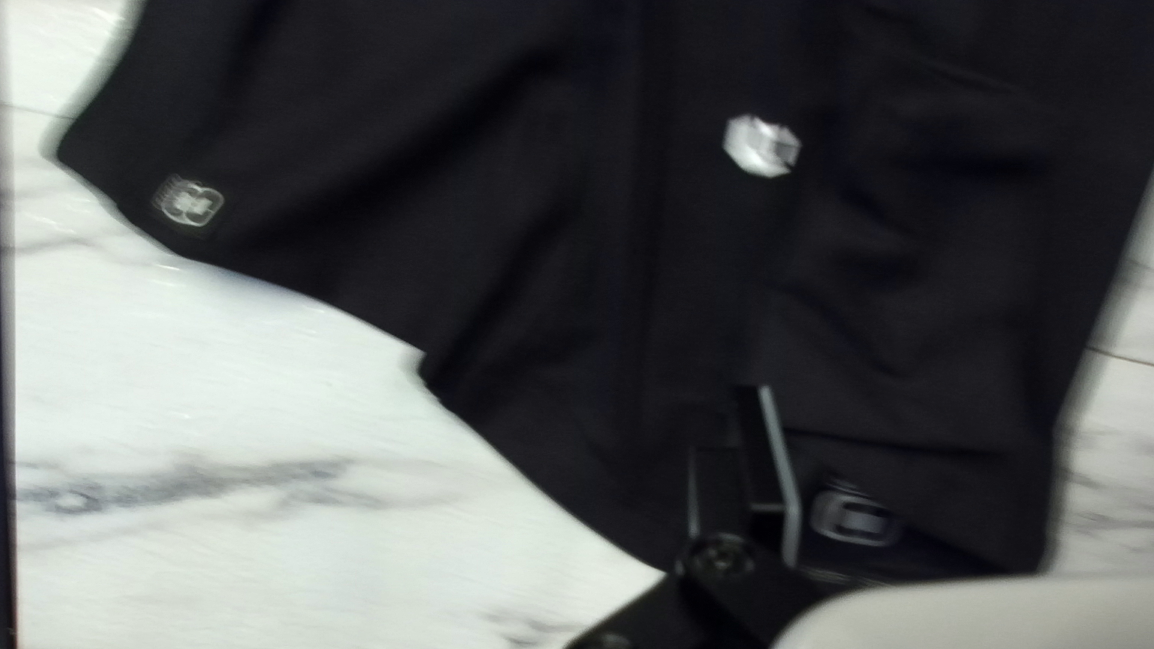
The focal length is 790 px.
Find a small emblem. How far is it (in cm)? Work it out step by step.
Position in the image: (760, 142)
Edge pixels: (725, 135), (796, 159)
Size in pixels = sqrt((796 - 725)^2 + (159 - 135)^2) = 75 px
Actual size ≈ 3.1 cm
Depth = focal length * actual size / size in pixels = 790 * 3.1 / 75 = 32.7 cm
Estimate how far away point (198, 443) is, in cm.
34.7
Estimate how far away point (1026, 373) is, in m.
0.365
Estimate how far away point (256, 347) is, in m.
0.336
